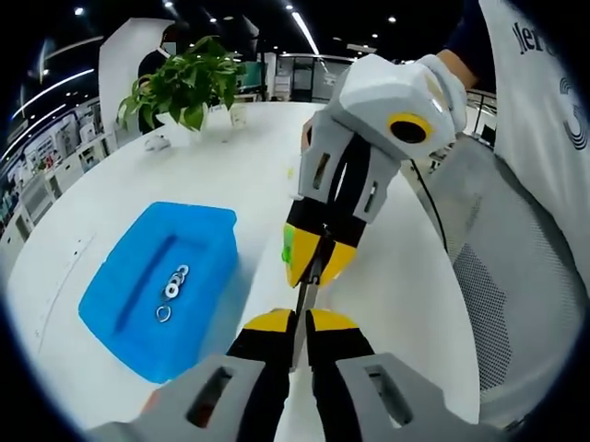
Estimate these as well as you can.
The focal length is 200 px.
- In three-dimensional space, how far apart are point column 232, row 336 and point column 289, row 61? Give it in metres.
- Straight line: 6.838 metres.
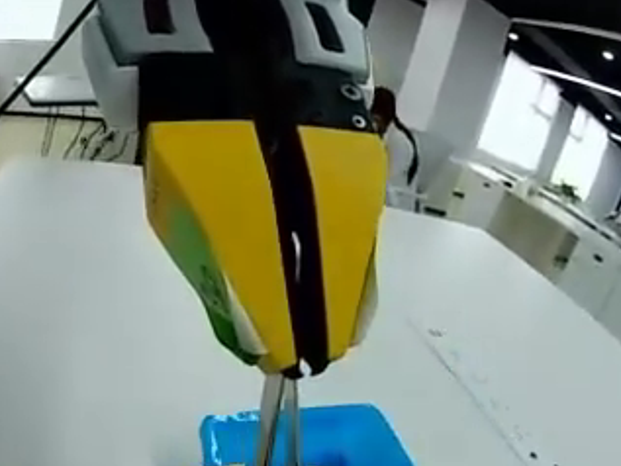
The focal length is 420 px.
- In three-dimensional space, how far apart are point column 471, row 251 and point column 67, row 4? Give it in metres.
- Straight line: 4.482 metres.
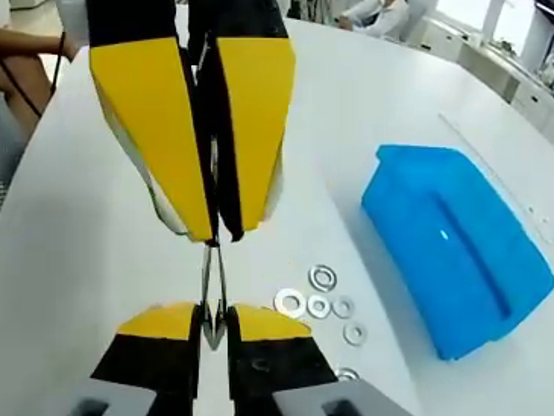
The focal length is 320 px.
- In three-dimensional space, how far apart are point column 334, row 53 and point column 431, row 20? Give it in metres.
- Straight line: 3.507 metres.
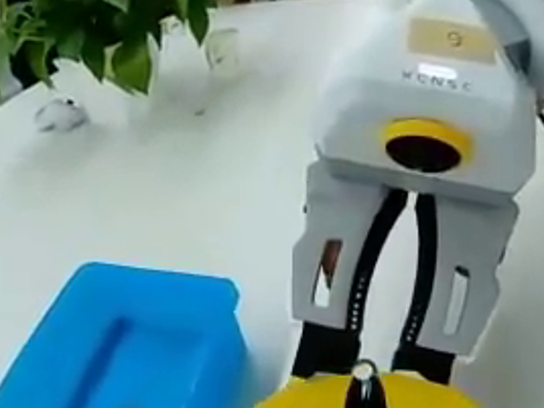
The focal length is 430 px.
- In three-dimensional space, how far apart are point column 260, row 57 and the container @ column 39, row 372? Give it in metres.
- Straight line: 0.748 metres.
